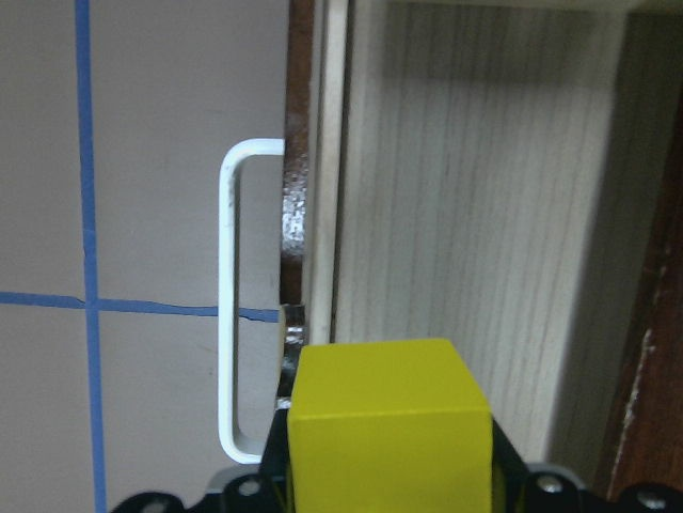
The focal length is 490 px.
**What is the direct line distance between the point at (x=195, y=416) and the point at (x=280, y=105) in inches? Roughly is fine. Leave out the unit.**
10

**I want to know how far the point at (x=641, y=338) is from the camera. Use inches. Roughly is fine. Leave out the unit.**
7

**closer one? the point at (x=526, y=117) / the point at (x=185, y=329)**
point at (x=526, y=117)

